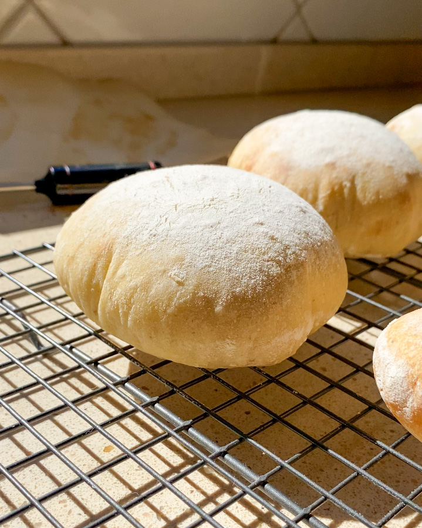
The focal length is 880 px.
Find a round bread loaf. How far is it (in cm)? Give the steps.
Location: (202, 266)
Edges: (56, 247), (345, 285)
Size in pixels = sqrt((345 - 56)^2 + (285 - 247)^2) = 291 px
Real size: about 12.9 cm
Distance = focal length * real size / size in pixels = 880 * 12.9 / 291 = 39.0 cm
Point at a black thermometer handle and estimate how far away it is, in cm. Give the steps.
Location: (84, 180)
Edges: (35, 189), (161, 164)
Size in pixels = sqrt((161 - 35)^2 + (189 - 164)^2) = 128 px
Real size: about 7.8 cm
Distance = focal length * real size / size in pixels = 880 * 7.8 / 128 = 53.6 cm
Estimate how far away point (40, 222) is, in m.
0.525
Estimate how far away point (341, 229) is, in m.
0.456
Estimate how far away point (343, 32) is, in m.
0.713
